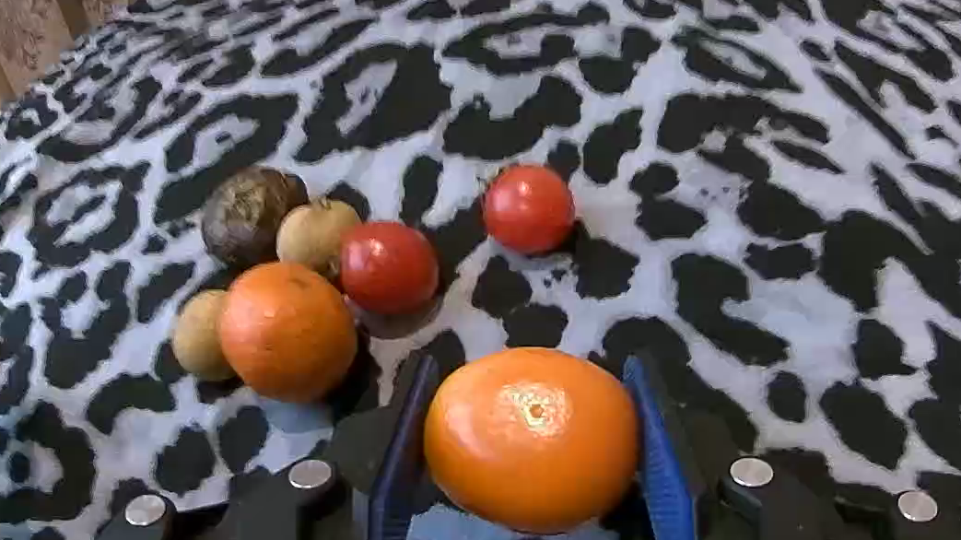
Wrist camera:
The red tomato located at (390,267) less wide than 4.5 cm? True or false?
true
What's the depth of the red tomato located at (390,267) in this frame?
15 cm
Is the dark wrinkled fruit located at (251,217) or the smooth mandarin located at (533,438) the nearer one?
the smooth mandarin
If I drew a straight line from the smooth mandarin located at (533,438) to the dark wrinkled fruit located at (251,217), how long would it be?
13 cm
